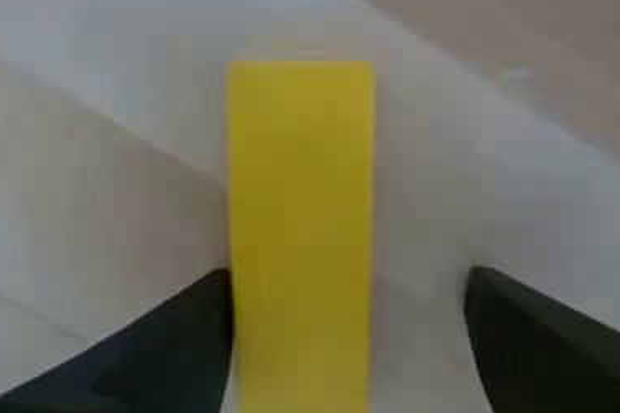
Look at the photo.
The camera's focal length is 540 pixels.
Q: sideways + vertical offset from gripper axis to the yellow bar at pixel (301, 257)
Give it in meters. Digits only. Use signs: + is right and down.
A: [-0.010, -0.015]
